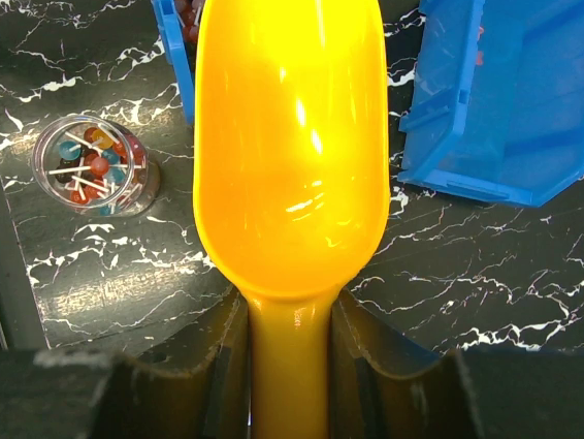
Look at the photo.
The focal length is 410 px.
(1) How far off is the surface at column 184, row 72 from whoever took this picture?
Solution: About 0.315 m.
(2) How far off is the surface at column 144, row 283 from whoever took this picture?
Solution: About 0.398 m.
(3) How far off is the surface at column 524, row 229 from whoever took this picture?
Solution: About 0.486 m.
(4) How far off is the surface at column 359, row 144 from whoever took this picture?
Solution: About 0.125 m.
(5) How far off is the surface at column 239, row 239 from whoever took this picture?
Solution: About 0.118 m.
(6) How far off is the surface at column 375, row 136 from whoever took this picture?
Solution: About 0.122 m.
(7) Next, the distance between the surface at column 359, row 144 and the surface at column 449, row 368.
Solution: About 0.092 m.
